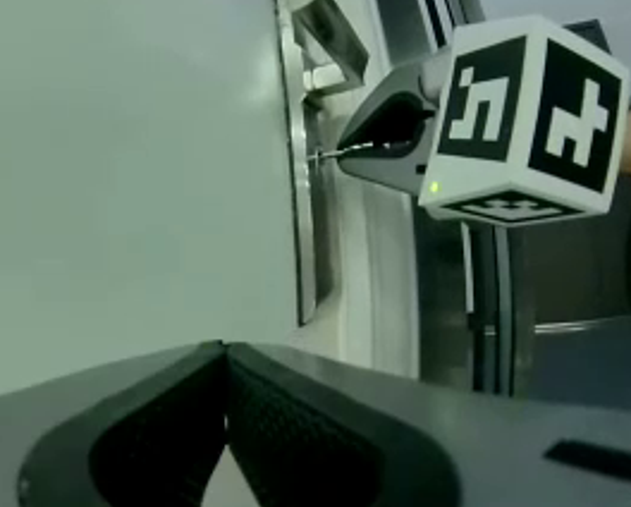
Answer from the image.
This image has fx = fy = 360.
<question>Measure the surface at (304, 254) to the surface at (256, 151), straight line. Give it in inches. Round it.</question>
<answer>Looks like 4 in.</answer>
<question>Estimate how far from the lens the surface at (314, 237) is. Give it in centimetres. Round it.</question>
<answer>Somewhere near 29 cm.</answer>
